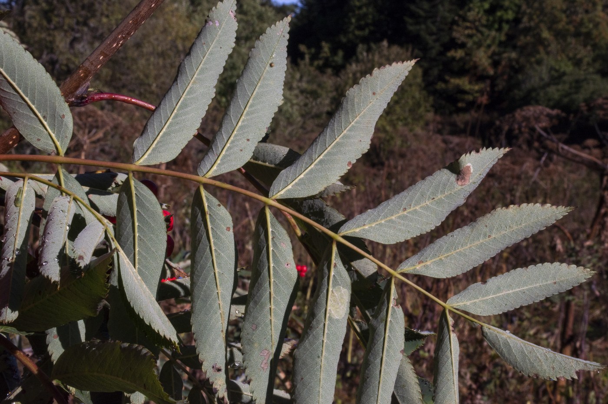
Input: How far should the jaws open to grab the green leaflet near 212,283?
Output: roughly 1.2 cm
Input: From the camera, how far is the green leaflet near 212,283?
Output: roughly 20.2 cm
Input: length the green leaflet near 212,283 please
Output: roughly 5.9 cm
